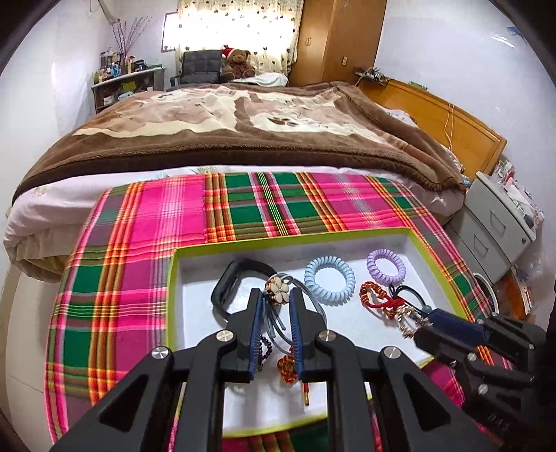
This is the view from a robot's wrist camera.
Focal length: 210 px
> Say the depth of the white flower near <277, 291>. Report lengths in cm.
approximately 12.1 centimetres
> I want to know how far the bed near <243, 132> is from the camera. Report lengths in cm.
approximately 57.7 centimetres
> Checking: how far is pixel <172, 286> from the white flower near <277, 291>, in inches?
approximately 3.5 inches
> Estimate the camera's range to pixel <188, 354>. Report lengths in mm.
approximately 71 millimetres
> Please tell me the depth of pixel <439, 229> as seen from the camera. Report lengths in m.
approximately 0.304 metres
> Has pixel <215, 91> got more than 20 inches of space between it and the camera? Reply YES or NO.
YES
